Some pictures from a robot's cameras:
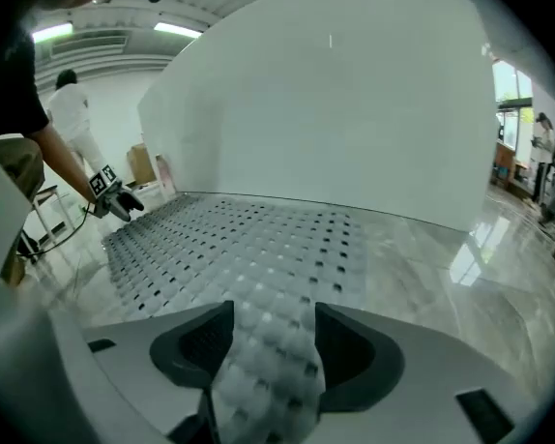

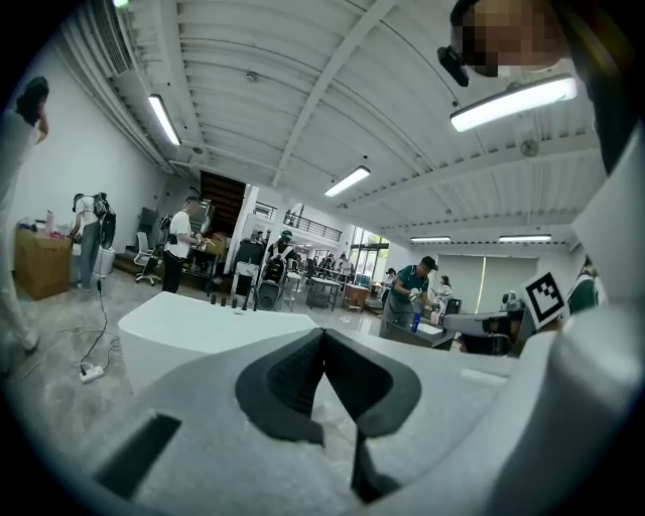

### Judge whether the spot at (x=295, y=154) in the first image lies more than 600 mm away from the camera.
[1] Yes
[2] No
2

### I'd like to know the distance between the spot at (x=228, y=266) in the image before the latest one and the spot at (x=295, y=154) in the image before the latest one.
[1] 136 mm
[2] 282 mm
2

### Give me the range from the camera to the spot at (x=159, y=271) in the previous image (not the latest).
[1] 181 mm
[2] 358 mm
1

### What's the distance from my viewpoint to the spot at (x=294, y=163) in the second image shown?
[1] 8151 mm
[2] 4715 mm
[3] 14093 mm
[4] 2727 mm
4

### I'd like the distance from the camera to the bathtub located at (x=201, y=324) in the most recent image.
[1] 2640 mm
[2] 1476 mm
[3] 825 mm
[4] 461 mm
3

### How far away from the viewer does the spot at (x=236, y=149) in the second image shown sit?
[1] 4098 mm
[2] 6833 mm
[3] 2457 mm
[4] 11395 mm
3

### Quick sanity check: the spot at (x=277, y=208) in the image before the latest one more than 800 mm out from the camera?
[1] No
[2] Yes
1

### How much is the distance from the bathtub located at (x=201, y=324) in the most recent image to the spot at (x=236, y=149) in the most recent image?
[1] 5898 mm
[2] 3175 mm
2

